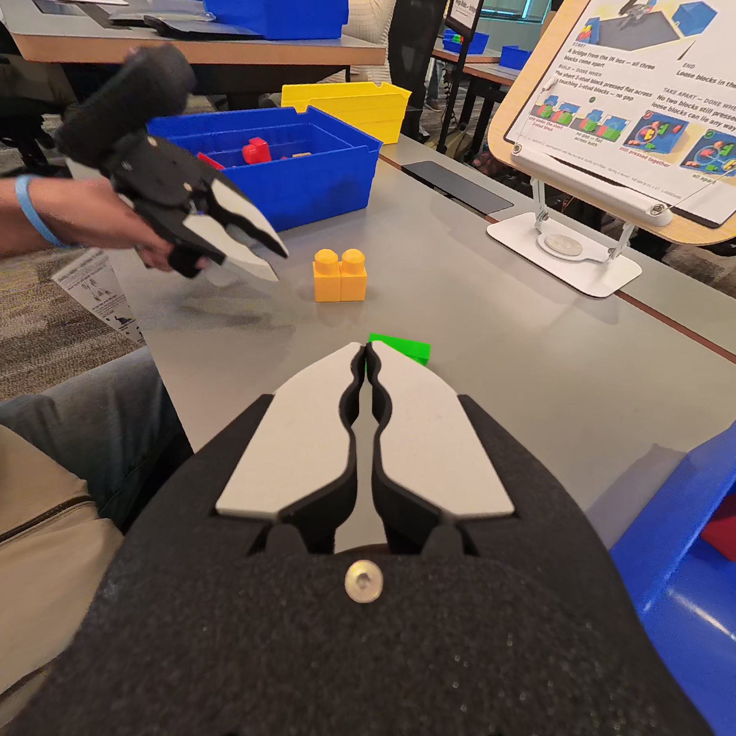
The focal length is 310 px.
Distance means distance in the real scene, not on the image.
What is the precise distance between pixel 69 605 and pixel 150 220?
305mm

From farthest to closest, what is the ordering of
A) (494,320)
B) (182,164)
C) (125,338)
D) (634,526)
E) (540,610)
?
1. (125,338)
2. (494,320)
3. (182,164)
4. (634,526)
5. (540,610)

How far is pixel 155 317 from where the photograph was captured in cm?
34.9

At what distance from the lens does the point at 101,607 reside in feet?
0.162

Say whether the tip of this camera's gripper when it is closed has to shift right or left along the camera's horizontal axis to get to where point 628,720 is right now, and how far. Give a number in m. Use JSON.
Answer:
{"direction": "right", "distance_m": 0.032}

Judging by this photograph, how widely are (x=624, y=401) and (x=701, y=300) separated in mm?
307

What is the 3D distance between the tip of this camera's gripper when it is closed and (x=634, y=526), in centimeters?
27.1

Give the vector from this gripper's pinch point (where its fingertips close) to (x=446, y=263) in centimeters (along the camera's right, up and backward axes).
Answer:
(12.1, 15.2, -33.2)

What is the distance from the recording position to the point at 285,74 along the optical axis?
2.381 ft

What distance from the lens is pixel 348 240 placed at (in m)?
0.489

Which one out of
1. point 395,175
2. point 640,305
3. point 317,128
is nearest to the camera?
point 640,305

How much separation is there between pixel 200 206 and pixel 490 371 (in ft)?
1.148

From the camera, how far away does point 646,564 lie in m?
0.167

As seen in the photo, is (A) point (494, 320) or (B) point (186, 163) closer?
(B) point (186, 163)

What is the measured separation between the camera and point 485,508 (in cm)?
6.4

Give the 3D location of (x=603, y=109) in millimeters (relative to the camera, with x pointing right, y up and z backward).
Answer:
(288, 316, -378)

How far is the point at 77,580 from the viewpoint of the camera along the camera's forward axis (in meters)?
0.248

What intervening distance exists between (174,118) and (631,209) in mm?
638

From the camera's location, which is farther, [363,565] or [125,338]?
[125,338]

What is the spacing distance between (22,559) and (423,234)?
0.599 m

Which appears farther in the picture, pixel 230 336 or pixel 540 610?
pixel 230 336

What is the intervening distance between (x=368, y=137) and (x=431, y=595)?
60.6cm

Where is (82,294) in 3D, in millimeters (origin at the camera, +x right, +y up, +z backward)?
(-714, 183, -773)

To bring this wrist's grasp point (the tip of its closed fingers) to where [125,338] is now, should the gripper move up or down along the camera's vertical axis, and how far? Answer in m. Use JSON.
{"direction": "up", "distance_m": 0.108}

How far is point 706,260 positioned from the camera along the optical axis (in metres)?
2.105

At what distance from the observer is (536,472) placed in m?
0.072

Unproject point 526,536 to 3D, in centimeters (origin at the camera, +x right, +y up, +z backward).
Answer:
(3.0, -3.2, -5.9)
